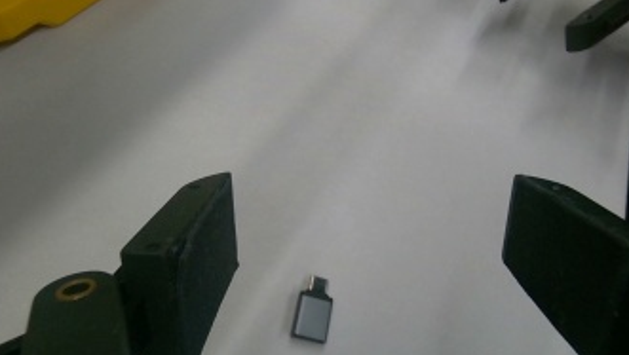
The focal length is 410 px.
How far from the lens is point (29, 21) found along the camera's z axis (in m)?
0.199

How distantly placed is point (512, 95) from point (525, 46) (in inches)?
2.34

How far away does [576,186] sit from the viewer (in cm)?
24.9

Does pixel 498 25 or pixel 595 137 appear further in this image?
pixel 498 25

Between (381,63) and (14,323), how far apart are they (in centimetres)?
22.7

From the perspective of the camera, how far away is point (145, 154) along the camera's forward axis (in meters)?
0.194

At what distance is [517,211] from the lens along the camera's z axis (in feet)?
0.317

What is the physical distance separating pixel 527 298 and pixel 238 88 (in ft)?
0.610

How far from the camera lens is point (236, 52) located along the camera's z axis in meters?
0.239

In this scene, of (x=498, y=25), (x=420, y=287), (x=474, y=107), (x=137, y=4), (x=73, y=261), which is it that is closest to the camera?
(x=73, y=261)

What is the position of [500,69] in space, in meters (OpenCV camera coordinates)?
(0.132, -0.077, 0.291)

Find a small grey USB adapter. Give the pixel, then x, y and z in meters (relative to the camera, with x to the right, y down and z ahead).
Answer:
(312, 312), at (-0.001, 0.056, 0.167)

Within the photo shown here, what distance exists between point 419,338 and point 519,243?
10.0 cm

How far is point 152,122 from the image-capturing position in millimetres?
203

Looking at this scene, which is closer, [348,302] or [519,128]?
[348,302]

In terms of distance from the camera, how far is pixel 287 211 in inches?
7.71

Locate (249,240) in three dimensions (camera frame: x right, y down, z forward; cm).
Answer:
(-2.9, 2.8, 18.4)

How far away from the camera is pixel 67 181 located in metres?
0.179
